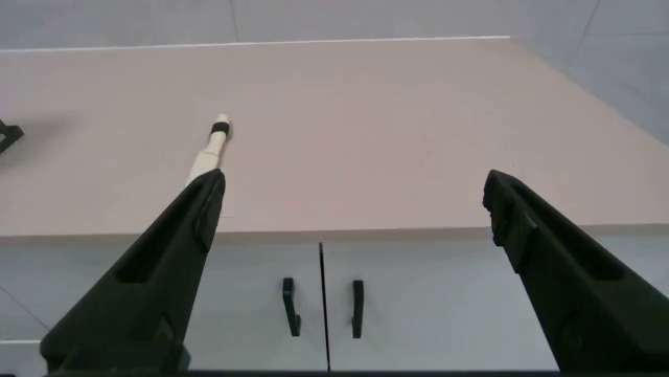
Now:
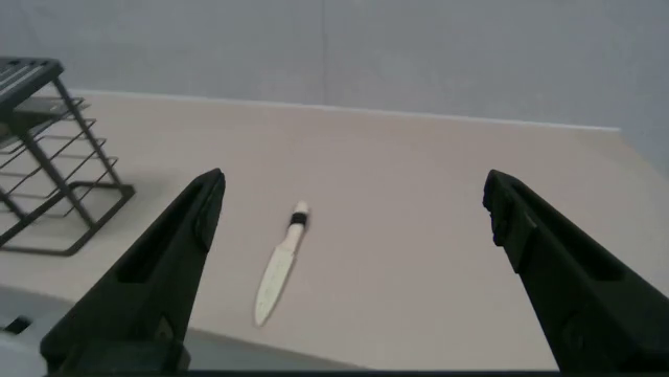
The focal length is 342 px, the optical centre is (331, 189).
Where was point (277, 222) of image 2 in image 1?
[197, 135]
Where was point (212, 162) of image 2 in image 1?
[116, 97]
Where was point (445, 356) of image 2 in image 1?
[383, 208]
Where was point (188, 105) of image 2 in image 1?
[80, 56]
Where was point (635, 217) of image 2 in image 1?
[530, 90]
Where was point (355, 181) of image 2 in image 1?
[276, 94]
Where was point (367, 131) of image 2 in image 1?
[283, 56]
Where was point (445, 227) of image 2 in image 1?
[369, 116]
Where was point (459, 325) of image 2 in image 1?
[392, 183]
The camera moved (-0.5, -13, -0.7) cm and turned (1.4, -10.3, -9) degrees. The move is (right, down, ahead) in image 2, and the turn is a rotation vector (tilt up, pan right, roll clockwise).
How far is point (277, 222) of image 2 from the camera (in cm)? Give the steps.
In image 1: (197, 135)
Lens distortion: small
Without the rotation = (197, 135) rotated by (-1.4, 10.3, 9) degrees = (273, 131)
Shift in y = 131 - 222 = -91 px
Pixels from centre = 131 - 189 = -58 px
Depth = (focal length * move down - pixels from centre * move ahead) / shift = (342 * (-13) - (-58) * (-0.7)) / (-91) = (-4446 - 40.6) / (-91) = -4486.6 / (-91) = 49.3 cm
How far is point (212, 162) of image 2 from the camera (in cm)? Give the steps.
In image 1: (116, 97)
Lens distortion: small
Without the rotation = (116, 97) rotated by (-1.4, 10.3, 9) degrees = (209, 88)
Shift in y = 88 - 162 = -74 px
Pixels from centre = 88 - 189 = -101 px
Depth = (focal length * move down - pixels from centre * move ahead) / shift = (342 * (-13) - (-101) * (-0.7)) / (-74) = (-4446 - 70.7) / (-74) = -4516.7 / (-74) = 61.0 cm
